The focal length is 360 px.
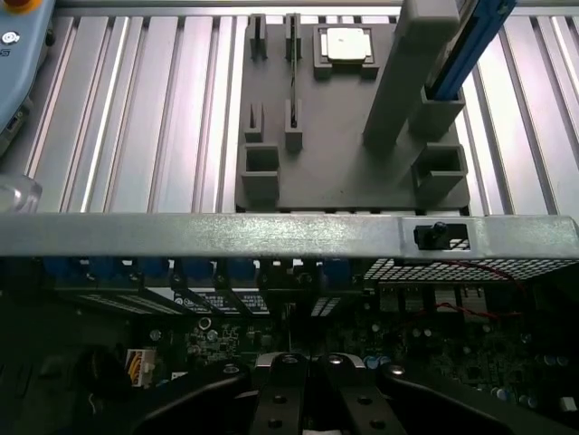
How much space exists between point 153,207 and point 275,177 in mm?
118

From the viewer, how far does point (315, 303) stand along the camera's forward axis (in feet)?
0.64

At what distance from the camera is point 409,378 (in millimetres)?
97

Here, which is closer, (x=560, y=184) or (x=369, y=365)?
(x=369, y=365)

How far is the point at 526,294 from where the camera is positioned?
0.26 meters

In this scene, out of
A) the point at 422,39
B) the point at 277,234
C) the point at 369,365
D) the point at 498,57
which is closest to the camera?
the point at 277,234

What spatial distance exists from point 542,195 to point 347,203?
0.589 feet

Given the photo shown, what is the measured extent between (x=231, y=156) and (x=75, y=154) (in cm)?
14.8

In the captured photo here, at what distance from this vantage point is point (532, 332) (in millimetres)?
258

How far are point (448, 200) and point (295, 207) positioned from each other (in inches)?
5.32

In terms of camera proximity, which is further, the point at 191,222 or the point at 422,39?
the point at 422,39

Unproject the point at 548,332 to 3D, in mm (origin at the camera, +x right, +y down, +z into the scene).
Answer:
(190, 81, 258)

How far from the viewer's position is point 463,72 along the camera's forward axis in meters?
0.28

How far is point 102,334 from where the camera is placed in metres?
0.22

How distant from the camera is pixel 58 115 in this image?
350 mm

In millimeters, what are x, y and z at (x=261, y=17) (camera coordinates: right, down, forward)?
(-27, -207, 359)

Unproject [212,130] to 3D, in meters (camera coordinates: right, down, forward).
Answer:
(-0.074, -0.088, 0.345)

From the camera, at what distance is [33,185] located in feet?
0.57

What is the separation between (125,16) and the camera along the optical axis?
0.40m

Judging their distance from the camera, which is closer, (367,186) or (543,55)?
(367,186)

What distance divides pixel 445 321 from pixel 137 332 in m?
0.23

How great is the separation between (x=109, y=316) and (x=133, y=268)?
85 mm

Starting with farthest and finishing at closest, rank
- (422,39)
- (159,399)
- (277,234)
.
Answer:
(422,39) > (277,234) > (159,399)
